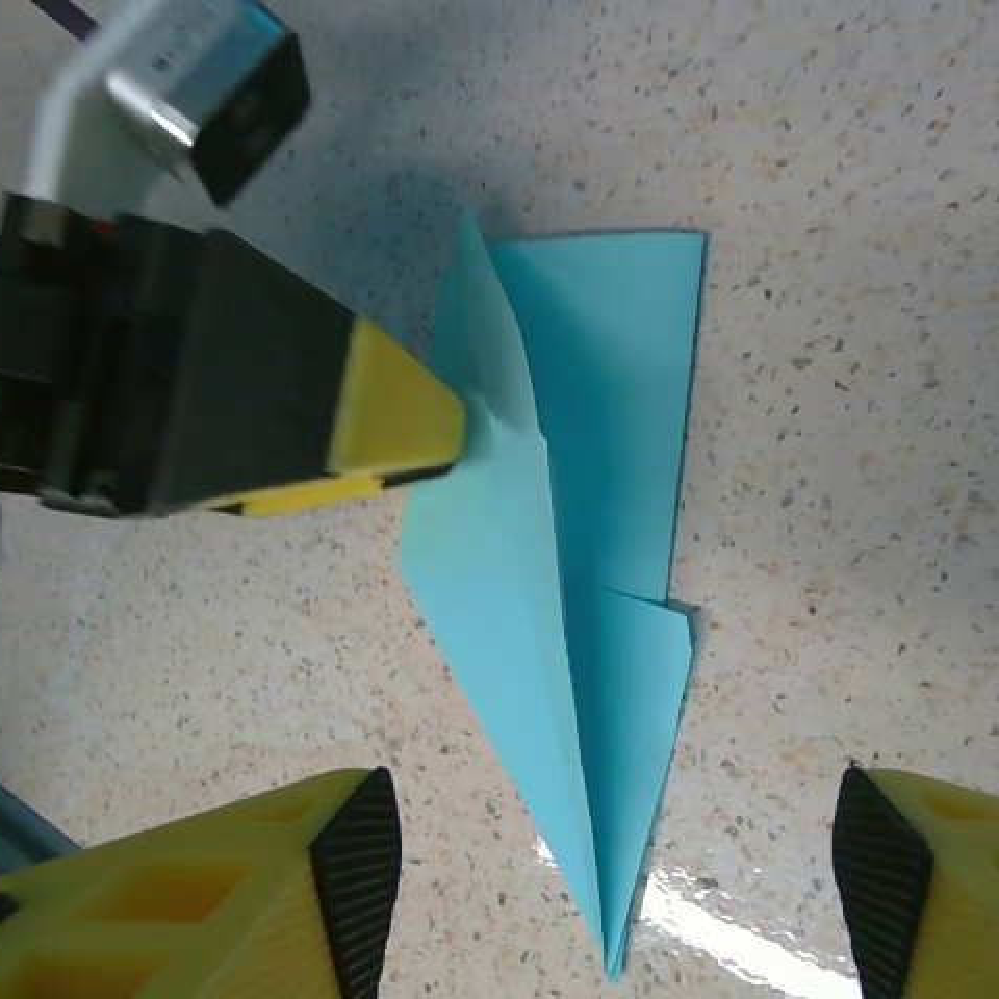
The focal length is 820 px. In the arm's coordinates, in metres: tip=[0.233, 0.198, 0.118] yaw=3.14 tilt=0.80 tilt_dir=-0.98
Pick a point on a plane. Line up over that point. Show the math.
Plane: at (612, 396)
Spot straight below the gripper: (857, 728)
Error right in the picture ≈ -0.061 m
Error up in the picture ≈ 0.090 m
Picture right, in the arm's axes = (cos(yaw), sin(yaw)) = (cos(3.14), sin(3.14)) = (-1.000, 0.002)
Picture up, in the arm's axes = (-sin(yaw), cos(yaw)) = (-0.002, -1.000)
Move = error right × picture right + error up × picture up = -0.061 × (-1.000, 0.002) + 0.090 × (-0.002, -1.000) = (0.061, -0.090) m
Goal = tip + move = (0.233, 0.198) + (0.061, -0.090) = (0.294, 0.108) m
Length of the move = √(0.061² + (-0.090)²) = 0.109 m
Lined up already (within 0.02 m)? 0.109 ≥ 0.02, so no
